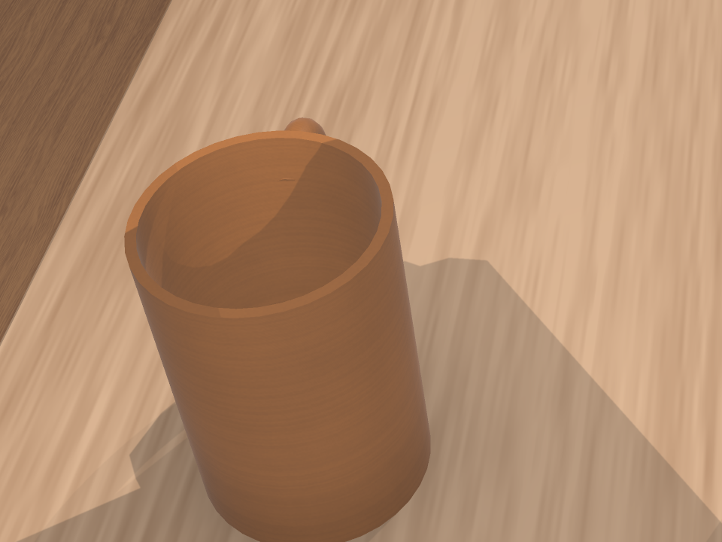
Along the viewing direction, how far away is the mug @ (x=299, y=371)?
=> 35.4 centimeters
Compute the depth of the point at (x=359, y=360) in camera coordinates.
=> 36.2 centimeters
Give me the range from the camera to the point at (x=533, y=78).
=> 54.1 centimeters
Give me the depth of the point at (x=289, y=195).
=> 40.0 centimeters
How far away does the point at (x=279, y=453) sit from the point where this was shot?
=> 37.5 centimeters
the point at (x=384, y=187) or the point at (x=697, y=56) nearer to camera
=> The point at (x=384, y=187)
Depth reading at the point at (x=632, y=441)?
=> 41.6 centimeters
